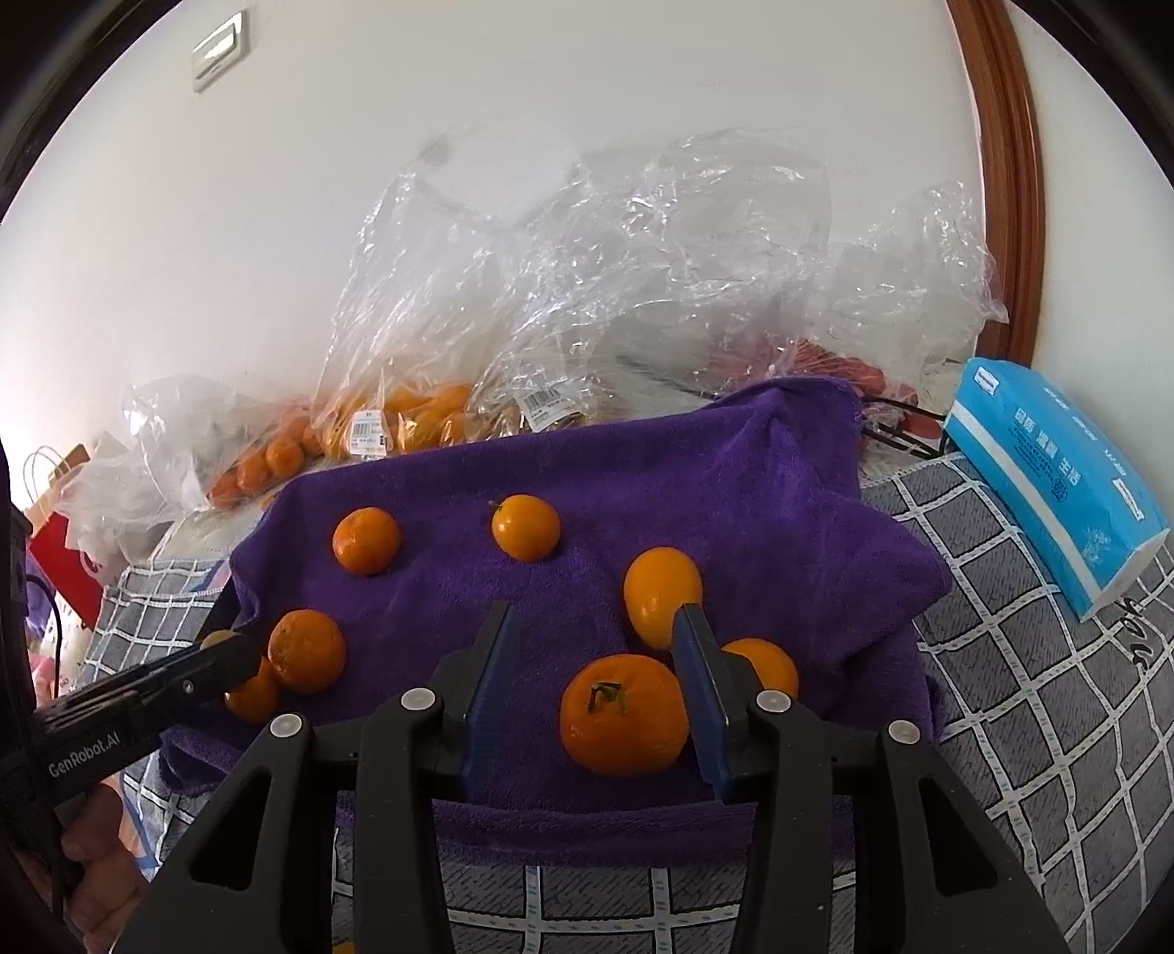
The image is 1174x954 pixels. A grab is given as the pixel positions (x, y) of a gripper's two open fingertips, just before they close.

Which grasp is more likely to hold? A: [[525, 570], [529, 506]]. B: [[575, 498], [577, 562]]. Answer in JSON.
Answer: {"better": "A", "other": "misses"}

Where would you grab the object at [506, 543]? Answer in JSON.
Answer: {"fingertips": [[481, 555], [579, 517]]}

